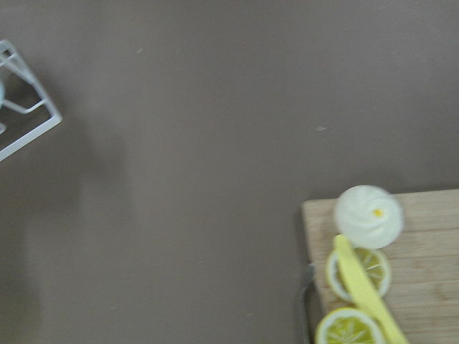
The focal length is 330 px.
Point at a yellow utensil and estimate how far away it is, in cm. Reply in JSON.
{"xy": [357, 282], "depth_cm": 30.4}
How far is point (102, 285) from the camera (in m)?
0.34
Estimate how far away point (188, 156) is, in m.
0.37
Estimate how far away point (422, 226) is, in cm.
32.2
